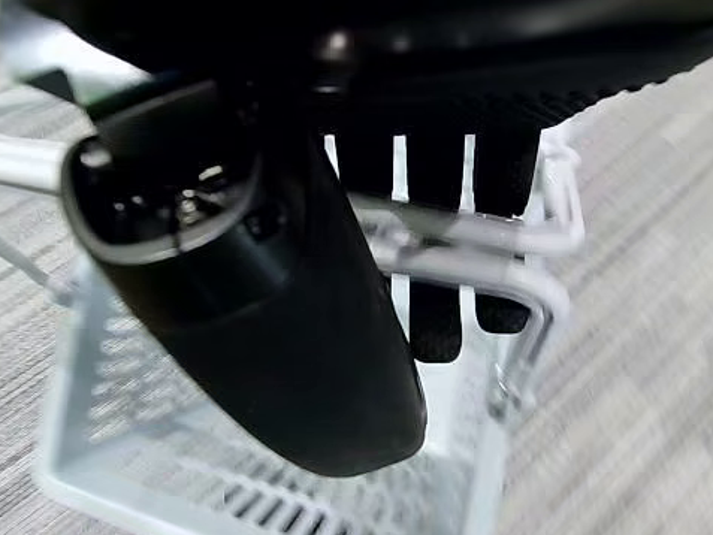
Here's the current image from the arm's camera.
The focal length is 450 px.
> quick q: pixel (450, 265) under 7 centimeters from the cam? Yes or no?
no
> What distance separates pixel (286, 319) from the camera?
6.7 centimeters
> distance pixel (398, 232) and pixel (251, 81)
5.4 centimeters
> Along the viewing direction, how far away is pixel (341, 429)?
9.0 centimeters
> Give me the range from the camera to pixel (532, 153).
10.1 centimeters
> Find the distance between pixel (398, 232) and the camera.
10.4 centimeters
